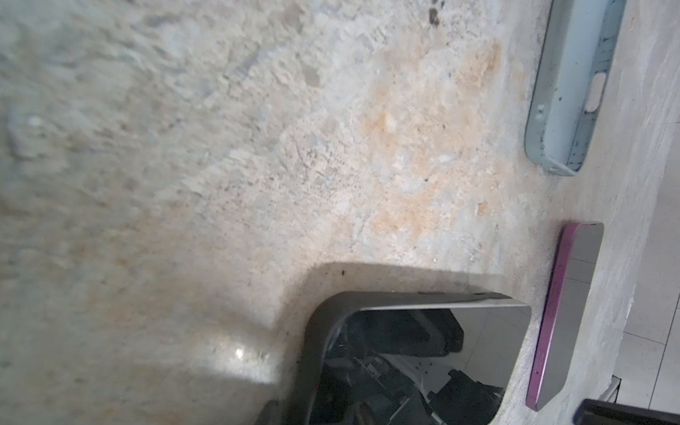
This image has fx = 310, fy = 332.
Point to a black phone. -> [417, 365]
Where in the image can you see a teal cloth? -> not in view
